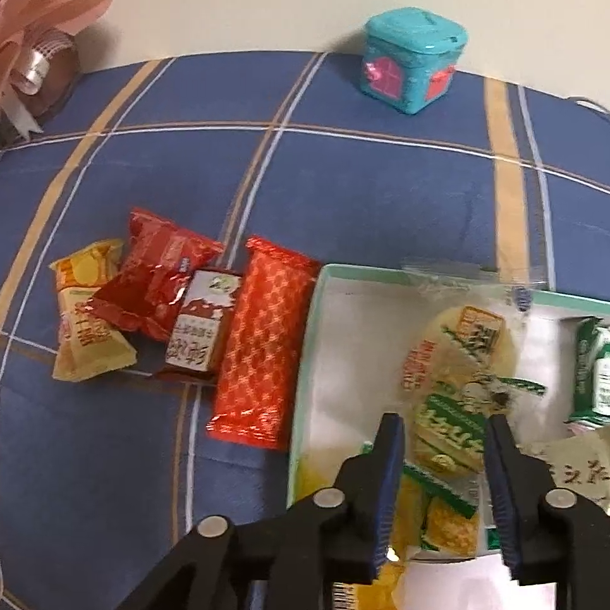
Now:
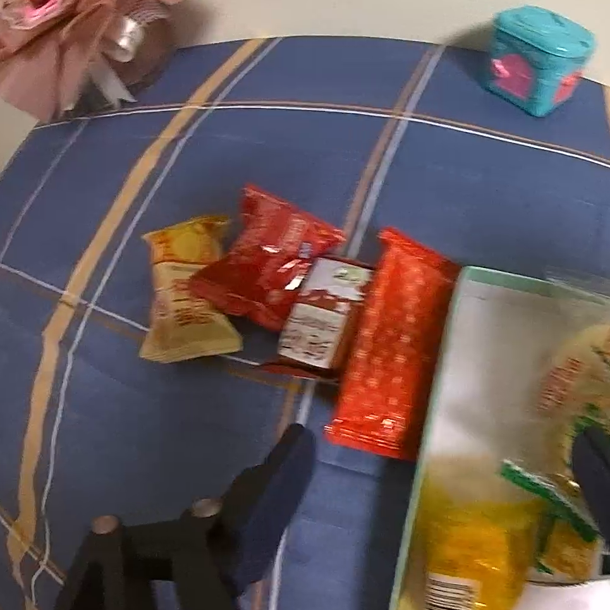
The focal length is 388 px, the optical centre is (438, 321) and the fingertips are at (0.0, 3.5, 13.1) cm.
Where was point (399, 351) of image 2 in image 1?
[268, 349]
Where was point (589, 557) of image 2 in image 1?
[473, 532]
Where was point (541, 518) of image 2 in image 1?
[419, 497]
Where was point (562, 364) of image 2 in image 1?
[417, 347]
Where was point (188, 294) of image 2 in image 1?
[87, 316]
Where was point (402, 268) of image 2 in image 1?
[267, 273]
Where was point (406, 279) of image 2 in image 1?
[272, 282]
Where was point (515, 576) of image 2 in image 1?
[399, 555]
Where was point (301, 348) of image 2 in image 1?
[184, 355]
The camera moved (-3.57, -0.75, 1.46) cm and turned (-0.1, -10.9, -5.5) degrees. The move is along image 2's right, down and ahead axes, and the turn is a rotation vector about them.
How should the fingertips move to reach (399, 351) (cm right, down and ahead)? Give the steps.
Same point in image 1: (268, 349)
Lens distortion: too large to triangulate
Depth by eye ≈ 20.0 cm
Right of the camera = (x - centre x) × depth / focal length = (399 - 438) × 20.0 / 388 = -2.0 cm
Down from the camera = (y - centre y) × depth / focal length = (351 - 321) × 20.0 / 388 = 1.5 cm
From the fingertips = (right, down, depth) - fingertips = (-2.0, 1.5, 20.0) - (0.0, 3.5, 13.1) = (-2.0, -2.0, 6.9) cm
Is that point where the fingertips would close? no
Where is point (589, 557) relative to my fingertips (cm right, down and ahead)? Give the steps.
Same point in image 1: (473, 532)
Lens distortion: too large to triangulate
Depth by eye ≈ 16.0 cm
Right of the camera ≈ 7.7 cm
Down from the camera ≈ 11.9 cm
From the fingertips = (right, down, depth) - fingertips = (7.7, 11.9, 16.0) - (0.0, 3.5, 13.1) = (7.7, 8.4, 2.9) cm
Is that point where the fingertips would close? no
